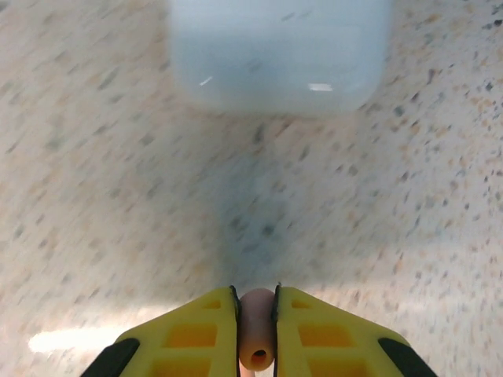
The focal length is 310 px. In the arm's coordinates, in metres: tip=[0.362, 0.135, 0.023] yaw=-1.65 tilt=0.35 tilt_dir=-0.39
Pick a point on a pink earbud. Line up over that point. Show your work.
Pink earbud: at (257, 337)
Going straight down, the gripper lands at: (257, 305)
Error right in the image ≈ -0.002 m
Error up in the image ≈ -0.002 m
Image right, in the arm's axes = (cos(yaw), sin(yaw)) = (cos(-1.65), sin(-1.65)) = (-0.079, -0.997)
Image up, in the arm's axes = (-sin(yaw), cos(yaw)) = (0.997, -0.079)
Move = error right · image right + error up · image up = -0.002 · (-0.079, -0.997) + (-0.002) · (0.997, -0.079) = (-0.002, 0.002) m
Target = tip + move = (0.362, 0.135) + (-0.002, 0.002) = (0.360, 0.137) m
Length of the move = √((-0.002)² + 0.002²) = 0.003 m
Lined up before moving (within 0.02 m)? 0.003 < 0.02, so yes
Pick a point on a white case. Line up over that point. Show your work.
White case: at (279, 55)
Going straight down, the gripper lands at: (257, 305)
Error right in the image ≈ 0.006 m
Error up in the image ≈ 0.070 m
Image right, in the arm's axes = (cos(yaw), sin(yaw)) = (cos(-1.65), sin(-1.65)) = (-0.079, -0.997)
Image up, in the arm's axes = (-sin(yaw), cos(yaw)) = (0.997, -0.079)
Move = error right · image right + error up · image up = 0.006 · (-0.079, -0.997) + 0.070 · (0.997, -0.079) = (0.069, -0.012) m
Target = tip + move = (0.362, 0.135) + (0.069, -0.012) = (0.431, 0.123) m
Length of the move = √(0.069² + (-0.012)²) = 0.070 m
Lined up before moving (within 0.02 m)? 0.070 ≥ 0.02, so no
